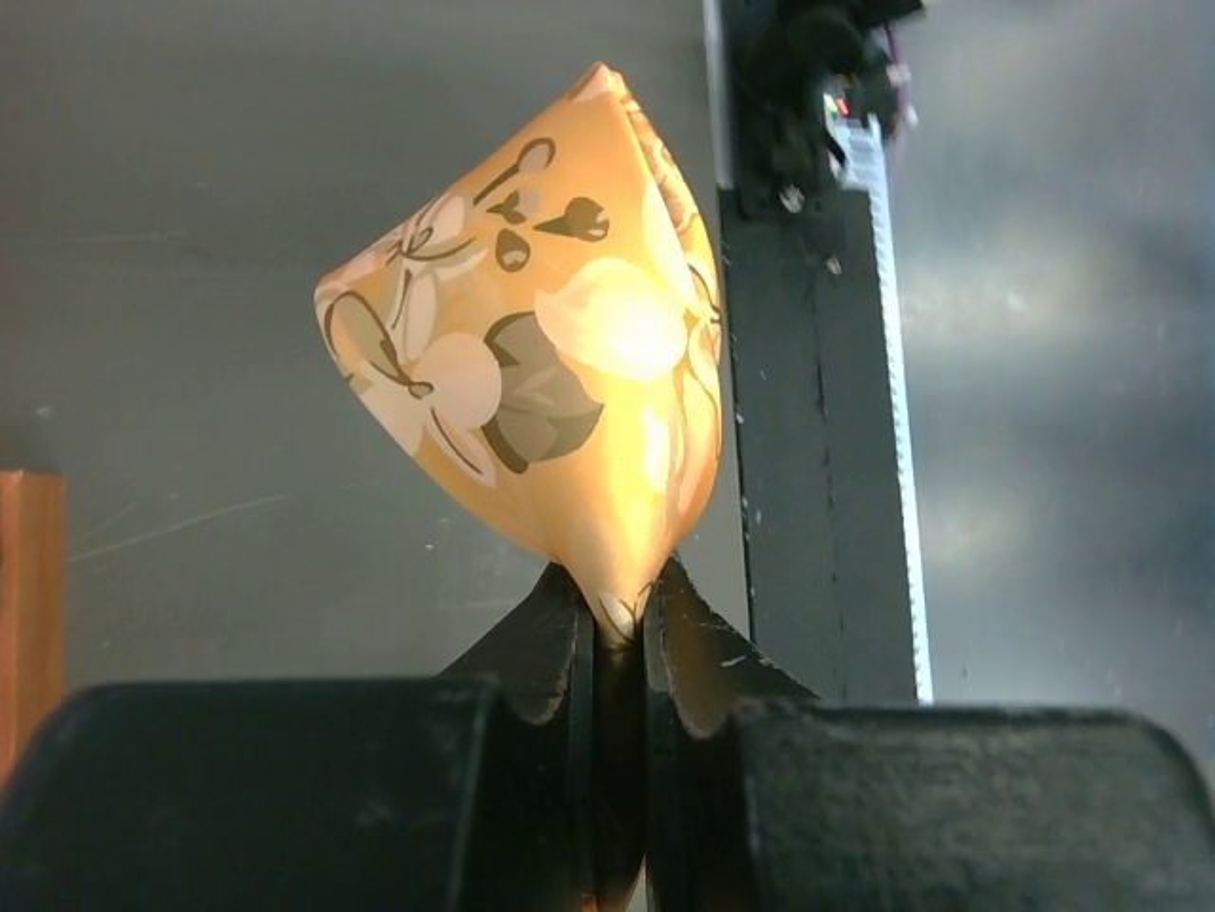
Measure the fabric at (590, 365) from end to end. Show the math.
Real size: about 6.0 cm
Edge pixels: (452, 188), (703, 510)
Apparent size = sqrt((703 - 452)^2 + (510 - 188)^2) = 408 px
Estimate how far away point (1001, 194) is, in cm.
54.6
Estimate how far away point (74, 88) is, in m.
0.377
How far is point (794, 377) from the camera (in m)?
0.485
